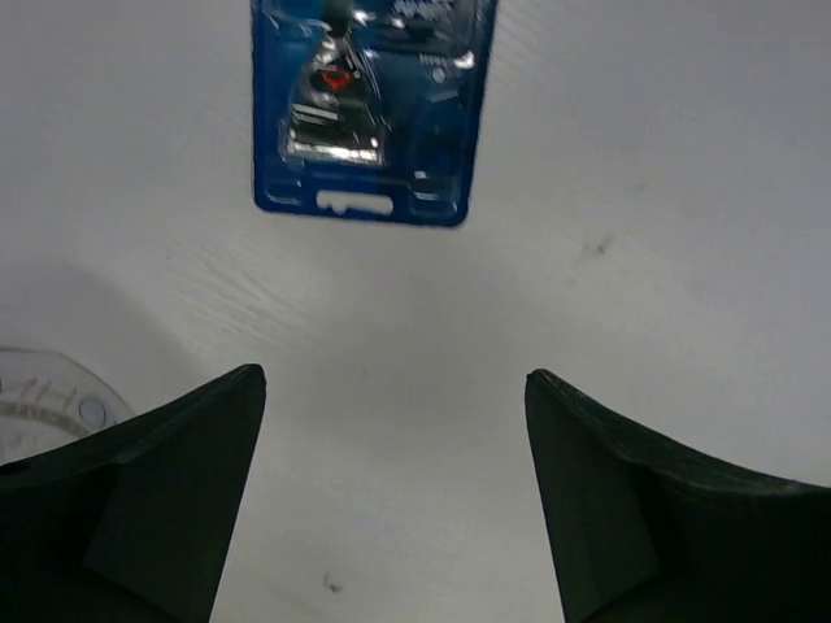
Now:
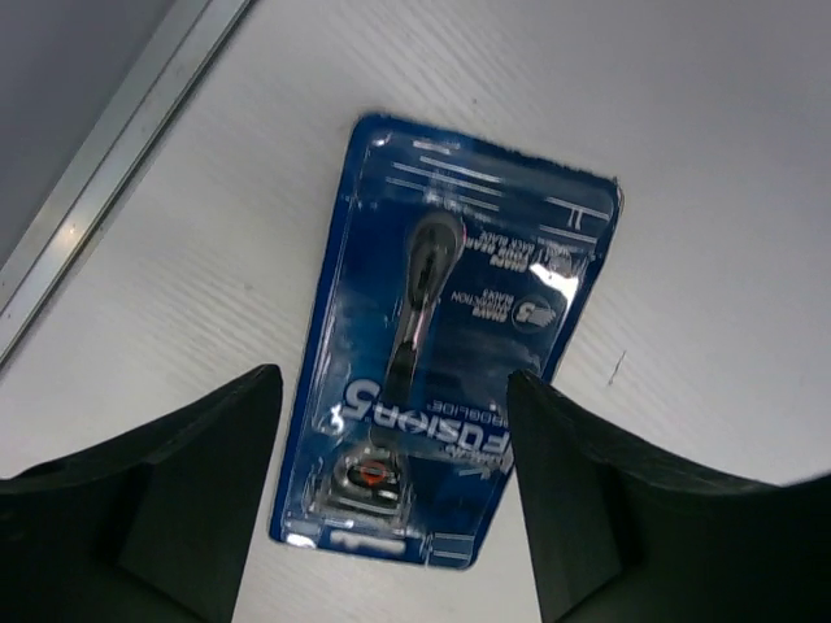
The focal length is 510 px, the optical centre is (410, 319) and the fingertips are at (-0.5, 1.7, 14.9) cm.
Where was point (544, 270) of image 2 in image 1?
out of view
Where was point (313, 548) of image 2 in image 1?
[303, 214]
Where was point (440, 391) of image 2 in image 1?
out of view
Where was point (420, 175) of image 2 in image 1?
out of view
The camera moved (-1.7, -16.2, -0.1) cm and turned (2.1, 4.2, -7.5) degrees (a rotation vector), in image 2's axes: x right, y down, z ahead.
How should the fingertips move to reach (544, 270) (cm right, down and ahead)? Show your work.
In image 1: out of view, so can't triangulate
Depth ≈ 20.1 cm
Right of the camera = (x − centre x) × depth / focal length = (544 − 410) × 20.1 / 510 = 5.3 cm
Down from the camera = (y − centre y) × depth / focal length = (270 − 319) × 20.1 / 510 = -1.9 cm
From the fingertips = (right, down, depth) − fingertips = (5.3, -1.9, 20.1) − (-0.5, 1.7, 14.9) = (5.8, -3.6, 5.2) cm
Between the fingers? no
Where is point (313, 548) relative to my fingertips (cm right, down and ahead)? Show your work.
In image 1: (303, 214)
Lens distortion: small
Corrected for the turn = (303, 214) rotated by (-2.1, -4.2, 7.5) degrees = (278, 216)
Parallax in y = 216 − 548 = -332 px
Pixels from centre = 216 − 319 = -103 px
Depth = (focal length × move down − pixels from centre × move ahead) / parallax = (510 × (-16.2) − (-103) × (-0.1)) / (-332) = (-8262 − 10.3) / (-332) = -8272.3 / (-332) = 24.9 cm
Right of the camera = (x − centre x) × depth / focal length = (313 − 410) × 24.9 / 510 = -4.7 cm
Down from the camera = (y − centre y) × depth / focal length = (548 − 319) × 24.9 / 510 = 11.2 cm
From the fingertips = (right, down, depth) − fingertips = (-4.7, 11.2, 24.9) − (-0.5, 1.7, 14.9) = (-4.2, 9.5, 10.0) cm
Between the fingers? no
